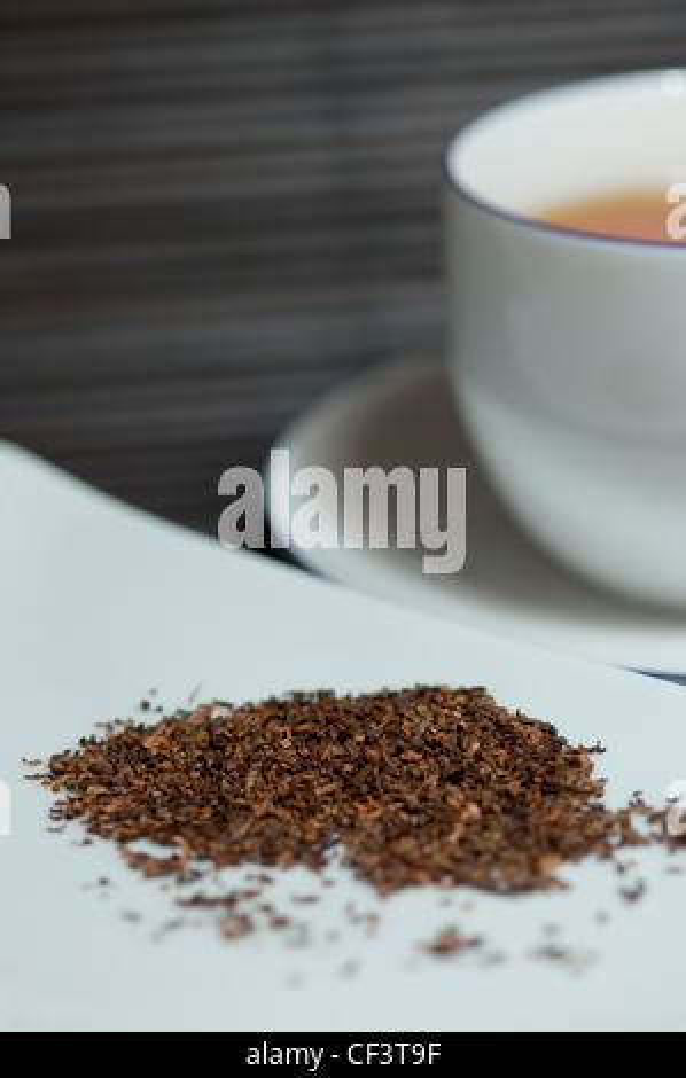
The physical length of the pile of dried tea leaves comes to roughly 0.09 meters.
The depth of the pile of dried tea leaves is 0.37 meters.
